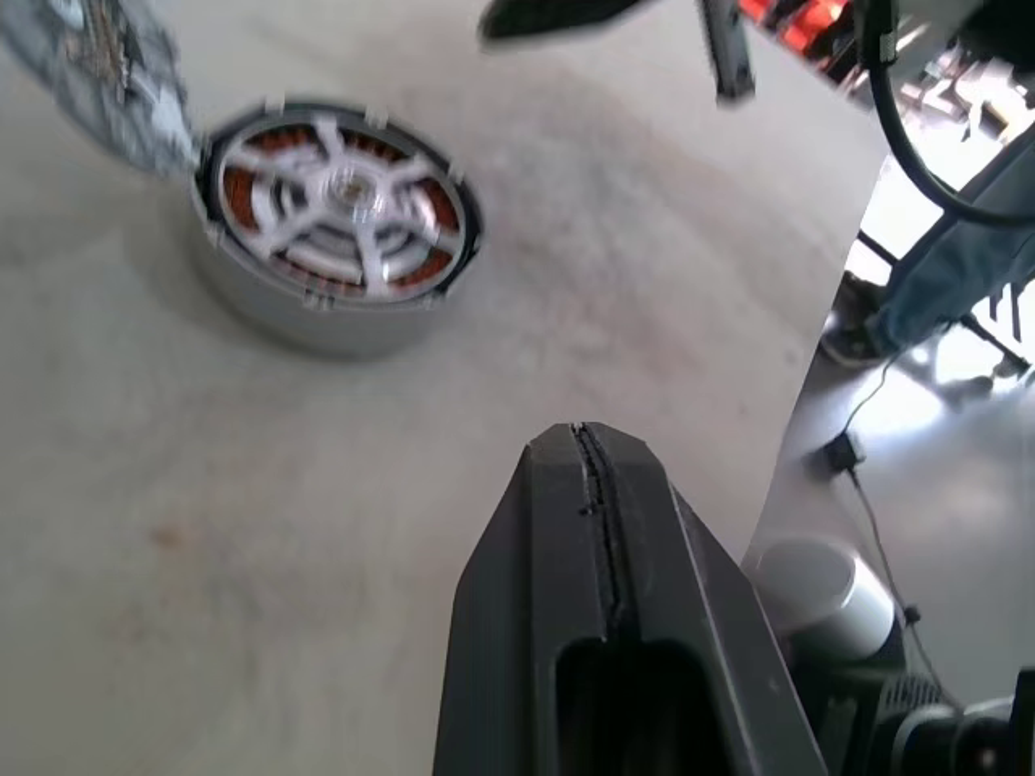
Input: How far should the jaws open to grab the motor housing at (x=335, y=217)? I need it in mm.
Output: About 85 mm
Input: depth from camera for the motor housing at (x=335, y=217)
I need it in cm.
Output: About 20.7 cm
